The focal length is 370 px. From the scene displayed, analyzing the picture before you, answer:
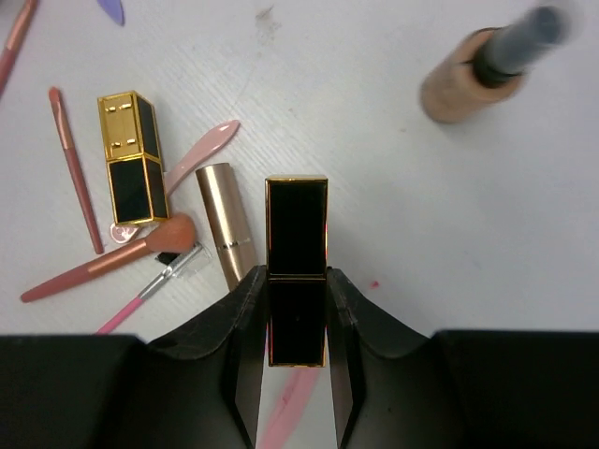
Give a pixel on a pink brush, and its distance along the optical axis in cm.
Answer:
(112,267), 22.5 cm

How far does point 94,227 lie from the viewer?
227 mm

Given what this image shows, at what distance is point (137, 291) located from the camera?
23.2 cm

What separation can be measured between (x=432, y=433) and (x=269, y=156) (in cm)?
20.4

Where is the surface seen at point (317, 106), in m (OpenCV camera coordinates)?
(0.013, -0.072, 0.227)

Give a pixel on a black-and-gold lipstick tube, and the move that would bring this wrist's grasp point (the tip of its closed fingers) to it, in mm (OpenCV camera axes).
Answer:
[297,220], offset (0, -22, -15)

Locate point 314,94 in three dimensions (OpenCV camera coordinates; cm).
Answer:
(1.1, -7.9, 22.7)

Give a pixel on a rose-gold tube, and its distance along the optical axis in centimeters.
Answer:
[225,224], 21.5 centimeters

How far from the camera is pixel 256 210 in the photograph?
23.0cm

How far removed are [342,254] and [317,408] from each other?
10.2cm

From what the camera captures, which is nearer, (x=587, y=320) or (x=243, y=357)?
(x=243, y=357)

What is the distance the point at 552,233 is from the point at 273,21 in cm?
22.1

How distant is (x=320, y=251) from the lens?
0.448 ft

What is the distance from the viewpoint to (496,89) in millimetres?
177

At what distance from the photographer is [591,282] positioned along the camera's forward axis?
237 mm

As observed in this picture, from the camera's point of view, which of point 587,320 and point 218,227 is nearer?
point 218,227

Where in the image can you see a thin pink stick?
(75, 173)

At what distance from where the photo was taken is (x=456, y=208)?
232 millimetres

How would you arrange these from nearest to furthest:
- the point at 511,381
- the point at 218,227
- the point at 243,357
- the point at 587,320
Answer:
the point at 511,381 < the point at 243,357 < the point at 218,227 < the point at 587,320

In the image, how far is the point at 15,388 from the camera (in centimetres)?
3.1

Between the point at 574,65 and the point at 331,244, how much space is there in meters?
0.189
